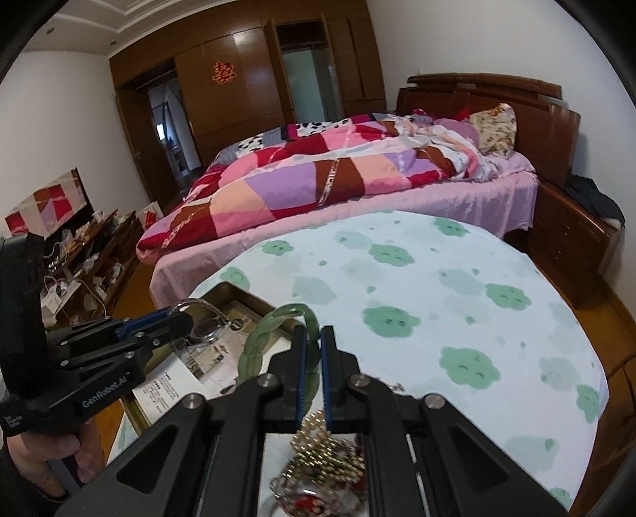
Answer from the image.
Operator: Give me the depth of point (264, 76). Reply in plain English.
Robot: From the lens, point (264, 76) is about 2.28m away.
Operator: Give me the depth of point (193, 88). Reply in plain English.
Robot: From the lens, point (193, 88) is about 2.18m away.
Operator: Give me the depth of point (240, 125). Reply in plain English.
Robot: From the lens, point (240, 125) is about 2.64m away.
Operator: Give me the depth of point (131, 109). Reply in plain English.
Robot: From the lens, point (131, 109) is about 2.14m away.
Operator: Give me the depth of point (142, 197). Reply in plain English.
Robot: From the lens, point (142, 197) is about 2.60m away.
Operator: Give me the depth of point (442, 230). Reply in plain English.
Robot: From the lens, point (442, 230) is about 0.36m away.
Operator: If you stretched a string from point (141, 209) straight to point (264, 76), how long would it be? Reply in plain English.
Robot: Straight-line distance, point (141, 209) to point (264, 76): 2.33m.
